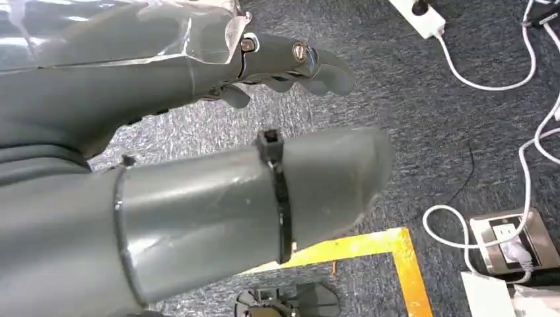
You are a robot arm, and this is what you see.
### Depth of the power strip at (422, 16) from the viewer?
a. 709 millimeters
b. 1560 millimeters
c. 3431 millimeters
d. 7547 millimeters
a. 709 millimeters

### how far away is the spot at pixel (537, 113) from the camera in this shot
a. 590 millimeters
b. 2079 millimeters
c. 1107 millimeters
a. 590 millimeters

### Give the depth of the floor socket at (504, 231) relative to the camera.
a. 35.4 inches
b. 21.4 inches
b. 21.4 inches

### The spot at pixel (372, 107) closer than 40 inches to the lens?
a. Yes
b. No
a. Yes

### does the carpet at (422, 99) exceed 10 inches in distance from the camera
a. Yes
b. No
a. Yes

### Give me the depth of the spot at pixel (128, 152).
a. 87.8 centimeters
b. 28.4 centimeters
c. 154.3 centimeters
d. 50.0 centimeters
a. 87.8 centimeters

